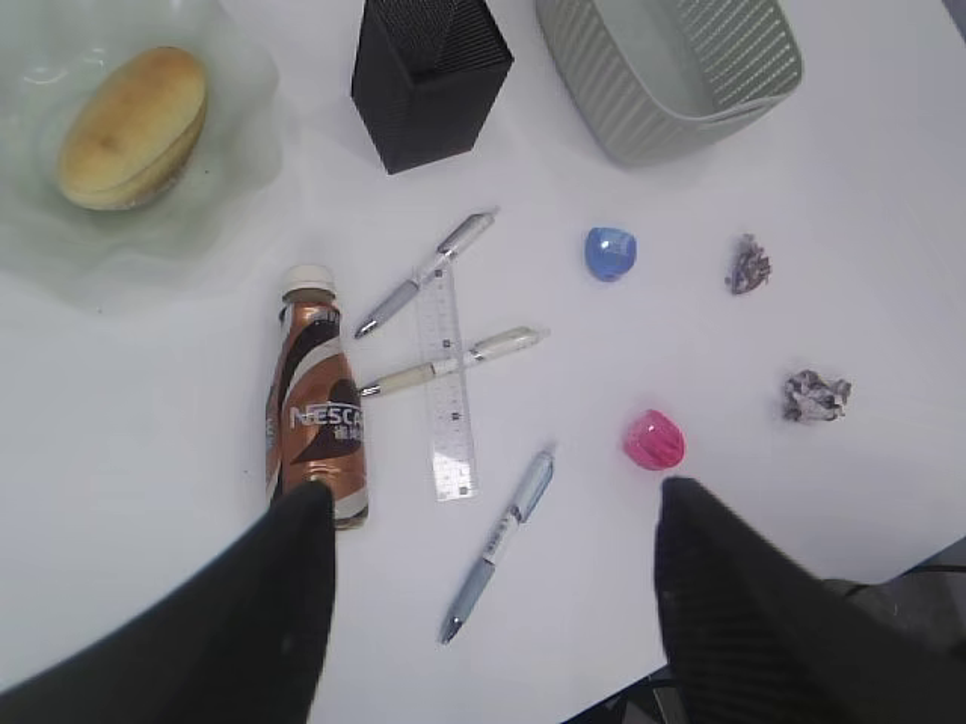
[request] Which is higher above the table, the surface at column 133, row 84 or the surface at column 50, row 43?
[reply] The surface at column 133, row 84.
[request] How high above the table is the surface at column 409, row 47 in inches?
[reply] 3.6 inches.
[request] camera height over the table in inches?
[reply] 19.1 inches.
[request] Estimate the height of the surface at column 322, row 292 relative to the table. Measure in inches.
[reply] 1.6 inches.
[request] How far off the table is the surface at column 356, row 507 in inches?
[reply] 2.0 inches.
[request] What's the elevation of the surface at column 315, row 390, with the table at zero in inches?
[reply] 2.1 inches.
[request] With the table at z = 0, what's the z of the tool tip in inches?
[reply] 14.4 inches.
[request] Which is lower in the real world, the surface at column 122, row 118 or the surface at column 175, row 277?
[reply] The surface at column 175, row 277.
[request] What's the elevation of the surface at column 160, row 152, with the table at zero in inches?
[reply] 2.0 inches.
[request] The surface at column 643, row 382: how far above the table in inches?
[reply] 0.0 inches.
